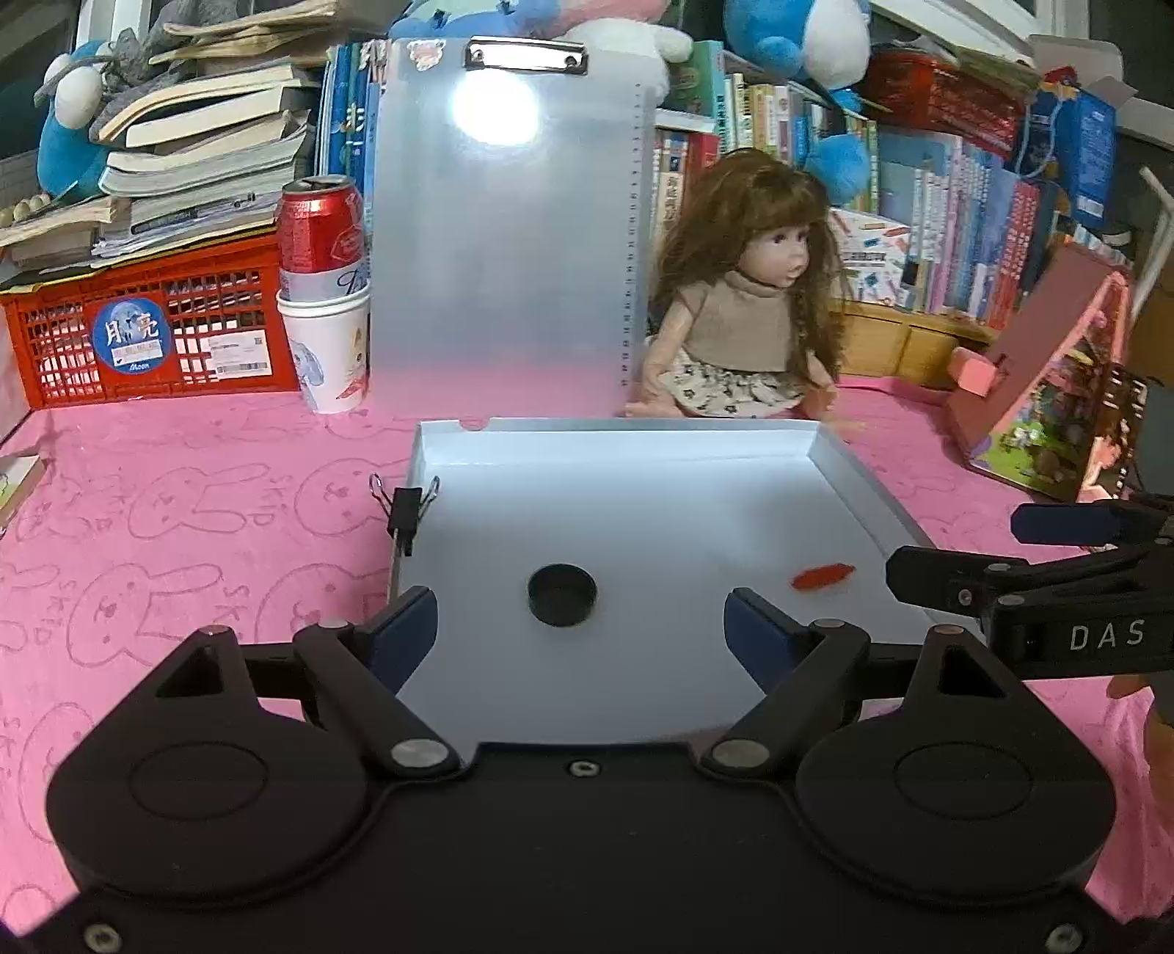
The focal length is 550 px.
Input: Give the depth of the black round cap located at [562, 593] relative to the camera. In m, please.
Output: 0.265
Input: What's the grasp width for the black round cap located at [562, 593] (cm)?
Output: 3.4
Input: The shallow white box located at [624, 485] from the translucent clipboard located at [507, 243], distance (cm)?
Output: 21.1
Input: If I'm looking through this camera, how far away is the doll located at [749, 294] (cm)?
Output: 42.5
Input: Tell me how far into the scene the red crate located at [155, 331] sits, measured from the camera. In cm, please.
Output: 38.3
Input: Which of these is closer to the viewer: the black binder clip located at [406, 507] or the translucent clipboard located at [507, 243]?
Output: black binder clip
